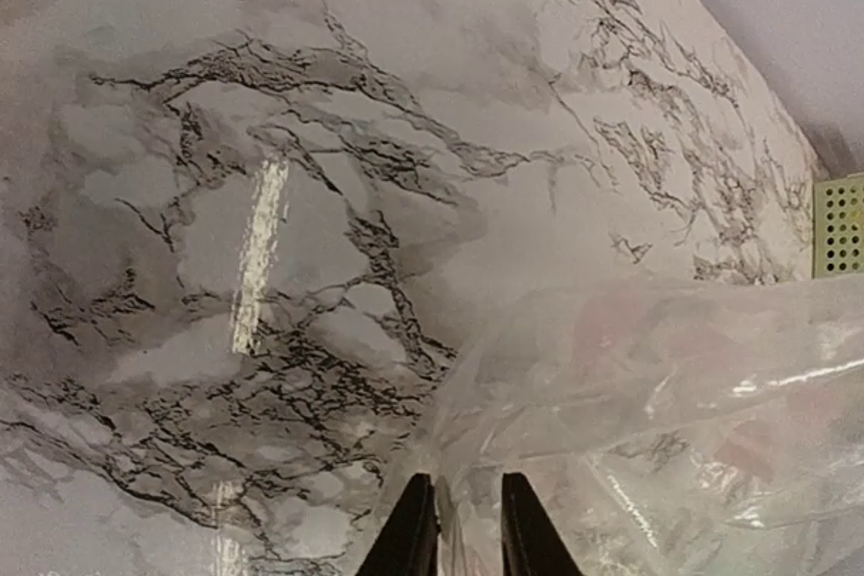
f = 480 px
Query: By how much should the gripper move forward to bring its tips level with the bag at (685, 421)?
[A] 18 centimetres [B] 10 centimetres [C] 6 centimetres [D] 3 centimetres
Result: [B] 10 centimetres
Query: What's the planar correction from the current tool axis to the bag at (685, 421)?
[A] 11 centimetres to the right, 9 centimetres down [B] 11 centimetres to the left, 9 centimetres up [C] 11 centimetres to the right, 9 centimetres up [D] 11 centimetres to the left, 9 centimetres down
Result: [A] 11 centimetres to the right, 9 centimetres down
